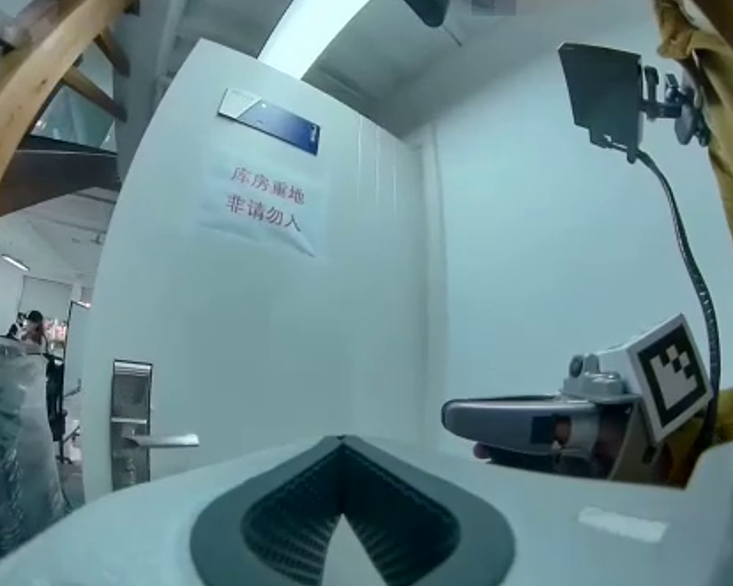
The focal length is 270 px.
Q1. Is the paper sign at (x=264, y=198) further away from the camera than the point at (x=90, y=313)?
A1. Yes

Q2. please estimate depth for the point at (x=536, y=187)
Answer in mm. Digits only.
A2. 680

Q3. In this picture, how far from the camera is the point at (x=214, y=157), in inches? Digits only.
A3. 19.2

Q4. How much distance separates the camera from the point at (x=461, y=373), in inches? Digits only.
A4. 30.1

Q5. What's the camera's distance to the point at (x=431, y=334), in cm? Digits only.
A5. 85.9

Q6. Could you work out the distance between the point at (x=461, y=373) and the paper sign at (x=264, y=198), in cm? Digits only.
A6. 71.6

